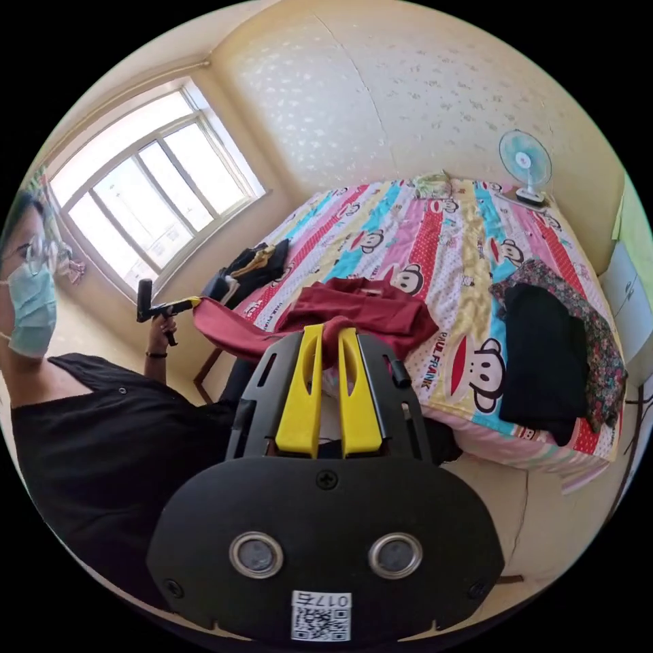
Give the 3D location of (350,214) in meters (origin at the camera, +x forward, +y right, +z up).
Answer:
(1.159, 0.157, 0.820)

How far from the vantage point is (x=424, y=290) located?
0.594 m

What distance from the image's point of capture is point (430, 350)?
0.471m

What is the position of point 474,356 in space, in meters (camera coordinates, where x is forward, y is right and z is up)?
(0.415, 0.389, -0.060)

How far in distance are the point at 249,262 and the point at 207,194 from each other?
143.9 centimetres

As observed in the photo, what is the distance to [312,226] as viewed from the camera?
126.9 centimetres

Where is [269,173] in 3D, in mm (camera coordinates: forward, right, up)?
(1694, -684, 1859)

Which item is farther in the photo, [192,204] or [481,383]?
[192,204]

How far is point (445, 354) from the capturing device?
0.450 metres

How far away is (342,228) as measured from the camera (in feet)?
3.490

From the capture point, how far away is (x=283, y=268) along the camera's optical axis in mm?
1061

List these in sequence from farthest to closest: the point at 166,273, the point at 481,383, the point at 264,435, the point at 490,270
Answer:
the point at 166,273 > the point at 490,270 > the point at 481,383 > the point at 264,435

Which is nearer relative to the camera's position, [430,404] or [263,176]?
[430,404]

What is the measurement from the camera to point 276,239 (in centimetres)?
138.9

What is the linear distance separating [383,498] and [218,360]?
2.343m

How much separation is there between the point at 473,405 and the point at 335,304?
51.9cm

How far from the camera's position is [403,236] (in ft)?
2.652

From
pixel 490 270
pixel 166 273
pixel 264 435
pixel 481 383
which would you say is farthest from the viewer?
pixel 166 273

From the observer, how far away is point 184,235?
144.8 centimetres

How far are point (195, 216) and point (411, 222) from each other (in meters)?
2.005

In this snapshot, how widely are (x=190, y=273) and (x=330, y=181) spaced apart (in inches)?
66.12

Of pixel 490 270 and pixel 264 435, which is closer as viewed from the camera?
pixel 264 435

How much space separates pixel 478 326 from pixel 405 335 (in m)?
0.227
